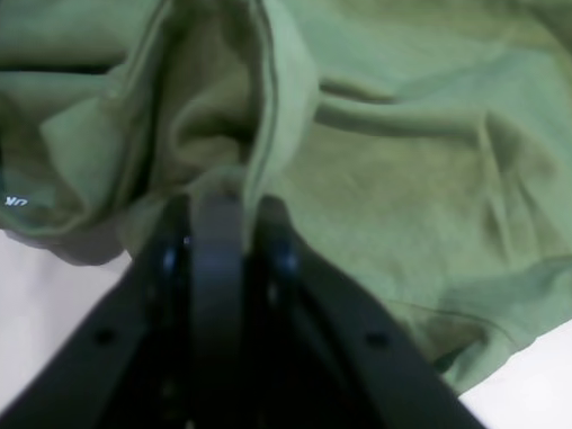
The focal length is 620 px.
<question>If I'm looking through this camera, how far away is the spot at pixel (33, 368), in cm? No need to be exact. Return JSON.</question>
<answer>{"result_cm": 23}</answer>
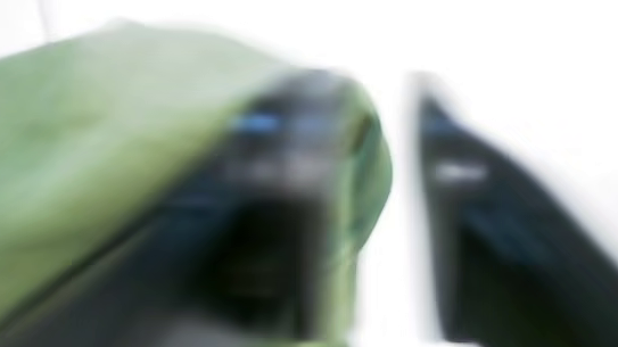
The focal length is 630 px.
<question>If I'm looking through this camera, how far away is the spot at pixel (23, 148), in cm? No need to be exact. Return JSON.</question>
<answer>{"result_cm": 23}</answer>
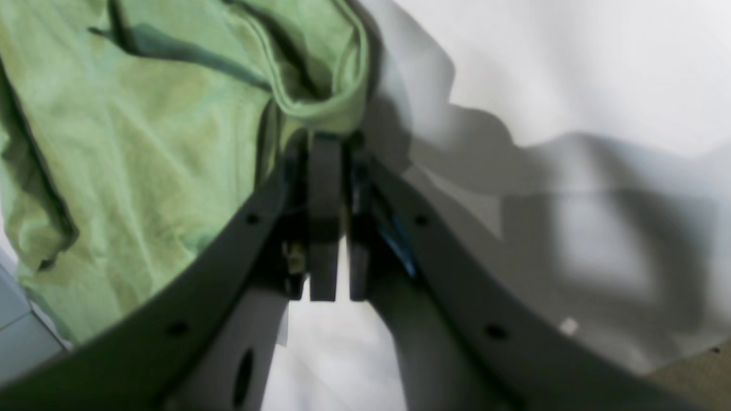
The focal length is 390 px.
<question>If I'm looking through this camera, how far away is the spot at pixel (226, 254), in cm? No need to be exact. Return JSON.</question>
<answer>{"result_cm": 7}</answer>
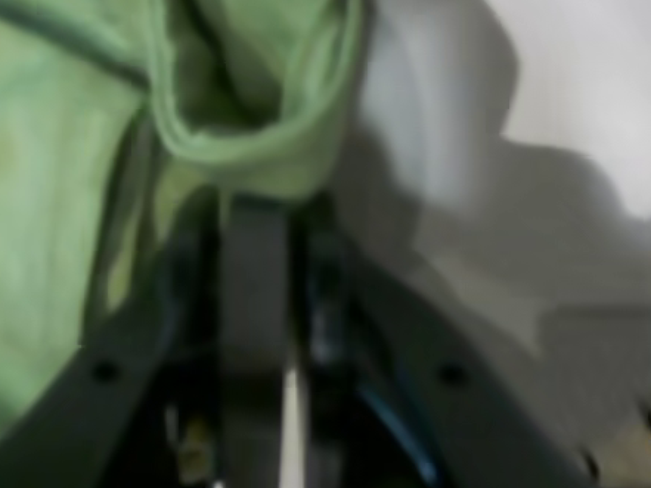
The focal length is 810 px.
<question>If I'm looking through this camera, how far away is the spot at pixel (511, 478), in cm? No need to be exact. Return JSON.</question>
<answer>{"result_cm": 7}</answer>
